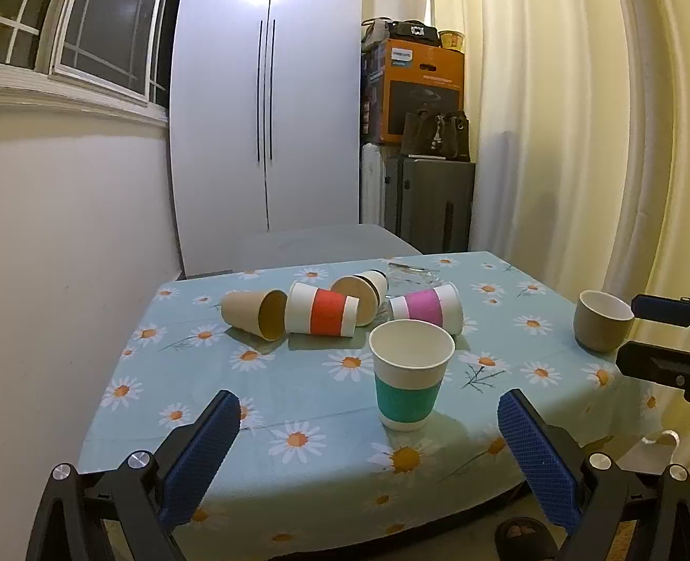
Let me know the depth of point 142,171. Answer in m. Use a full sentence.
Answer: From the lens, point 142,171 is about 1.128 m away.
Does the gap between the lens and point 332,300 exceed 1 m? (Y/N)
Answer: N
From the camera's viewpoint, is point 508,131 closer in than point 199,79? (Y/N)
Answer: Y
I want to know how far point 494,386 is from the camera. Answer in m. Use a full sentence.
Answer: In camera coordinates, point 494,386 has a depth of 0.331 m.
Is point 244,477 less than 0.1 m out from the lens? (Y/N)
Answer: N
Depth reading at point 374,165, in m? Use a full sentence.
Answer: Point 374,165 appears at a camera distance of 1.563 m.
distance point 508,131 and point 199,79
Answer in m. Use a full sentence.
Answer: Taking depth into account, point 508,131 and point 199,79 are 1.464 m apart.
